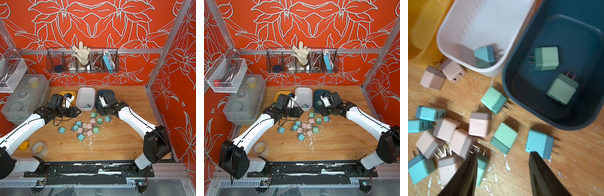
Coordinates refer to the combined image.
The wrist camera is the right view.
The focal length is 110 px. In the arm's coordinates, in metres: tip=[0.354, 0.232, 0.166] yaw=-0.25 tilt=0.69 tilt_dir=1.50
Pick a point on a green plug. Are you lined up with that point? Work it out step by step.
Green plug: pixel (504, 135)
Spot straight below the gripper: (512, 138)
Offset right in the image: about -0.015 m
Offset up in the image: about 0.003 m
Image right, in the arm's axes = (cos(yaw), sin(yaw)) = (cos(-0.25), sin(-0.25)) = (0.969, -0.247)
Image up, in the arm's axes = (-sin(yaw), cos(yaw)) = (0.247, 0.969)
Move = offset right * image right + offset up * image up = -0.015 * (0.969, -0.247) + 0.003 * (0.247, 0.969) = (-0.014, 0.007) m
New position = tip + move = (0.354, 0.232) + (-0.014, 0.007) = (0.340, 0.239) m
Length of the move = sqrt((-0.014)^2 + 0.007^2) = 0.016 m
Lined up (within 0.02 m)? 0.016 < 0.02, so yes
